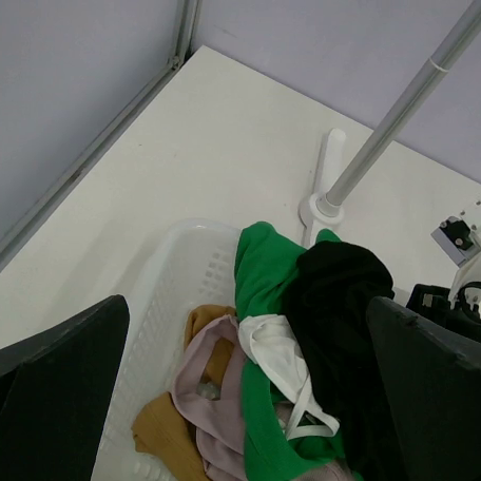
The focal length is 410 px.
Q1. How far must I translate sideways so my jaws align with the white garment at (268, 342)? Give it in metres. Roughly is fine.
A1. Right by 0.01 m

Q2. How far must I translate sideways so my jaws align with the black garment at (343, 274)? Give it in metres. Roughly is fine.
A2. Right by 0.08 m

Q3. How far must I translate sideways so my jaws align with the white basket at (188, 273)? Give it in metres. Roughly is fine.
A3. Left by 0.07 m

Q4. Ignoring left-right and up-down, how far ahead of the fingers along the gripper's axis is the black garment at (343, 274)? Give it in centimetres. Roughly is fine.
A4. 14 cm

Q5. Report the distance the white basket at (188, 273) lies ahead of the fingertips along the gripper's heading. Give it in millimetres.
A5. 175 mm

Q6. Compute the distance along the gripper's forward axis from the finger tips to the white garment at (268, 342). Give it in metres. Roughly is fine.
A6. 0.08 m

